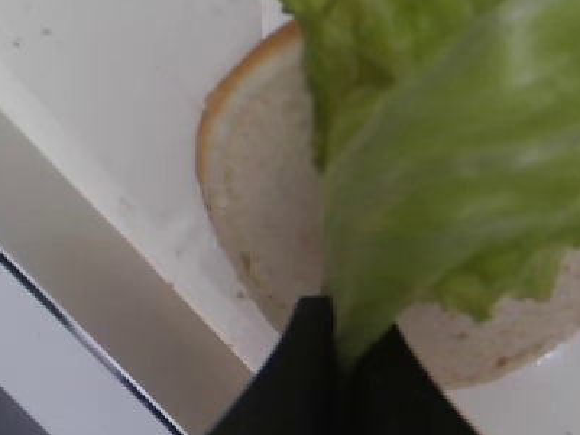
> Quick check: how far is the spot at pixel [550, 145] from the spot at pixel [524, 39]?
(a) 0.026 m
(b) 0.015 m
b
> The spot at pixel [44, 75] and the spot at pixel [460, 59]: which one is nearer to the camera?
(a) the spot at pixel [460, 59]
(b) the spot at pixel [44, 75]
a
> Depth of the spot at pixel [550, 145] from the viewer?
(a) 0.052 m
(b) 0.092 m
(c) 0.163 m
b
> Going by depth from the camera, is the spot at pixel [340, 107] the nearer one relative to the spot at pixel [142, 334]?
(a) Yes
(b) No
a
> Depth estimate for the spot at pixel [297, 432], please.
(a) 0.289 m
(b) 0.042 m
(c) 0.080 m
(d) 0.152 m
c
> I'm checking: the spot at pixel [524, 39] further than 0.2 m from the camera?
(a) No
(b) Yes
a
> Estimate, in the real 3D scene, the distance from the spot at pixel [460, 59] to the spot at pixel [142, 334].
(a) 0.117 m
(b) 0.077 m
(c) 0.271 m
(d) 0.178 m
a
